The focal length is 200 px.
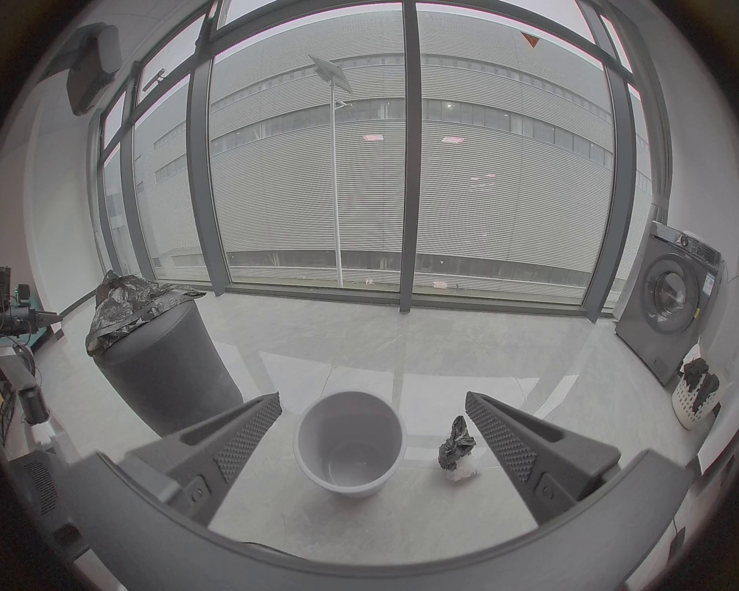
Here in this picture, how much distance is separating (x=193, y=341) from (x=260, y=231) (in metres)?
1.108

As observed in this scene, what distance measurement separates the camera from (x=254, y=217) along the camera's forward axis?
1231 millimetres

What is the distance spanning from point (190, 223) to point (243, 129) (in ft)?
2.936

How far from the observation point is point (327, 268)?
1.334 meters

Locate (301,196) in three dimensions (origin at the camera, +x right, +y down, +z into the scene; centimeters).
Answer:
(-41.8, -61.7, 112.1)

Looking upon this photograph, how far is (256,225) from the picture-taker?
125.6 cm

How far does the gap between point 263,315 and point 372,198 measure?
3.132 feet

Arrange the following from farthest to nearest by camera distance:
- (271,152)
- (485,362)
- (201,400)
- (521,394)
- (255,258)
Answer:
1. (255,258)
2. (271,152)
3. (485,362)
4. (521,394)
5. (201,400)

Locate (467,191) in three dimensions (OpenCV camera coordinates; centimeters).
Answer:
(54.8, -58.0, 95.4)

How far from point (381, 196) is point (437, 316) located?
2.505 ft

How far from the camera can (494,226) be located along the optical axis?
101.0cm

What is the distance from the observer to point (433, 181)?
3.164 feet

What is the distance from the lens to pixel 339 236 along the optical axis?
1.210 m

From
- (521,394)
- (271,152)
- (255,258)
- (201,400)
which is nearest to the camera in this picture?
(201,400)

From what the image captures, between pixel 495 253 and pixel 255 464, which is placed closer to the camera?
pixel 255 464

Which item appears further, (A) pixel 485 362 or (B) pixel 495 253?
(B) pixel 495 253

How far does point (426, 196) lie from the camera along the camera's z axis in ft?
3.318

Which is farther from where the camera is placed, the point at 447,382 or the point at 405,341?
the point at 405,341

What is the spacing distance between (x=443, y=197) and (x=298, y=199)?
2.842ft

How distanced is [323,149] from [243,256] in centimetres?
99.5

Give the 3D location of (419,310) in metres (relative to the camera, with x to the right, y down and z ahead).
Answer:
(0.316, 0.085, 1.210)

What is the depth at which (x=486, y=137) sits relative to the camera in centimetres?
79.3

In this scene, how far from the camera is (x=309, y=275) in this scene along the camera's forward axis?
138.4 cm
